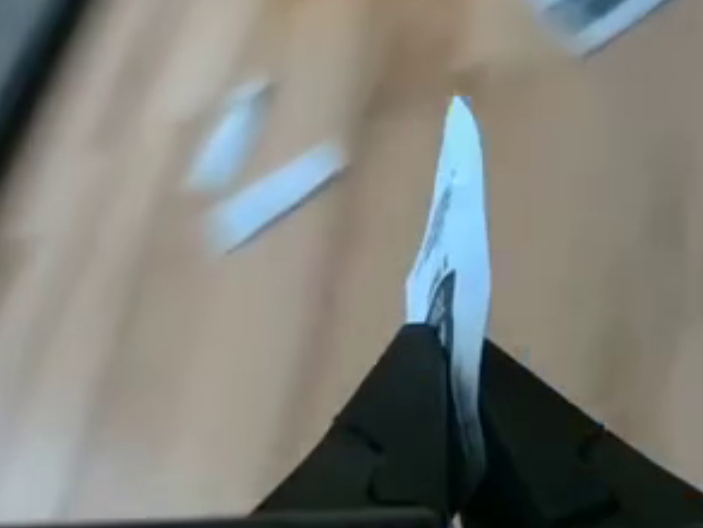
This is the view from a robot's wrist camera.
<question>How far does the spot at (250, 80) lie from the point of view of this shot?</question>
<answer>0.378 m</answer>
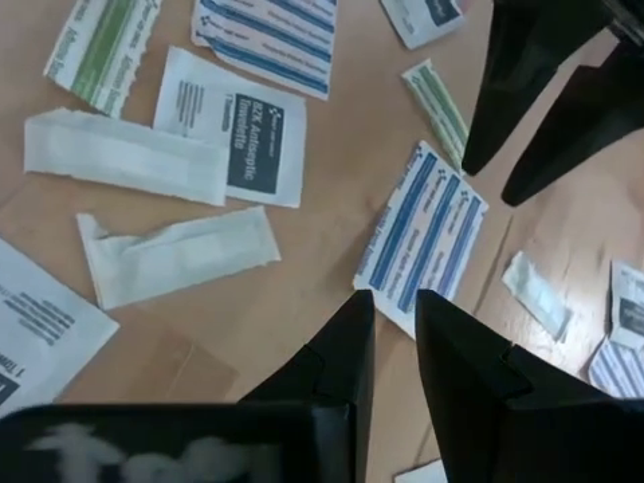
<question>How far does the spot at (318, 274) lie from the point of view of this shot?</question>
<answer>0.176 m</answer>
